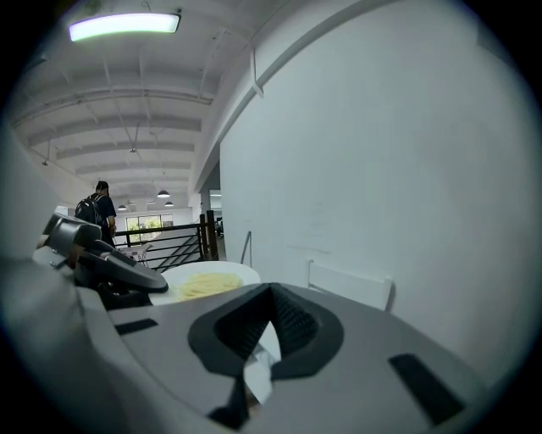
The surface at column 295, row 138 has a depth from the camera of 0.570 metres.
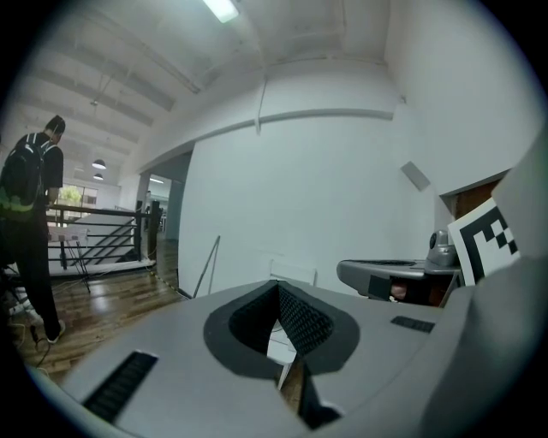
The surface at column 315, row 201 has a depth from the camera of 0.905 metres.
